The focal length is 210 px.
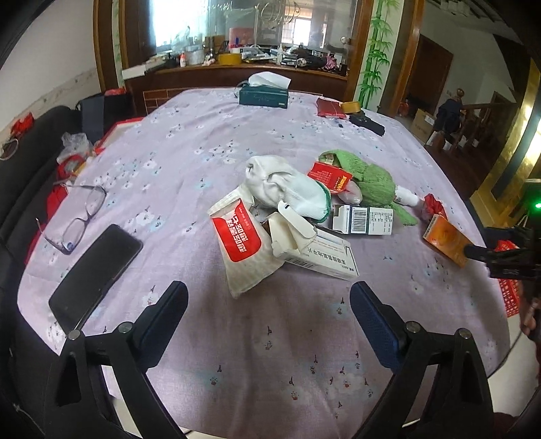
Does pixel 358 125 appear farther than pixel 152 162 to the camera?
Yes

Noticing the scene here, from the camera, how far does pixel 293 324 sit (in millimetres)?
188

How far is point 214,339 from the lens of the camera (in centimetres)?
17.1

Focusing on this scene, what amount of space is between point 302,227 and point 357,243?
0.126 metres

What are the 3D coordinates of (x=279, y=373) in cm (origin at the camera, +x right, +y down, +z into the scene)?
(0.9, 13.5, 15.3)

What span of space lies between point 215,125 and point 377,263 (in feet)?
1.457

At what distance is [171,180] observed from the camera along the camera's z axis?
0.312m

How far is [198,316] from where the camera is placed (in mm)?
185

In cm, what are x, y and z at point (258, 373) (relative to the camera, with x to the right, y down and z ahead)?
(-0.9, 13.4, 15.2)

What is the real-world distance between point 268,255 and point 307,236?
52 millimetres

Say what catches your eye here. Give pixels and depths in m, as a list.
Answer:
- red box (330,176): 0.283 m
- barcode box (369,221): 0.239 m
- red pouch (331,106): 0.569 m
- red-and-white packet (244,243): 0.212 m
- black phone (95,274): 0.188 m
- green cloth (369,179): 0.274 m

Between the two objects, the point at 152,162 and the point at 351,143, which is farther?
the point at 351,143

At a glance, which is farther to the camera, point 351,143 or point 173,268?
point 351,143

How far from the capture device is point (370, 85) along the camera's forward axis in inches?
33.02

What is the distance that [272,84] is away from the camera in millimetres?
520

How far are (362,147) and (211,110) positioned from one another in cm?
41.9

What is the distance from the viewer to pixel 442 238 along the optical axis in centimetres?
24.1

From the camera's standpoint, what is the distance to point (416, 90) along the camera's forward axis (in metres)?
2.946
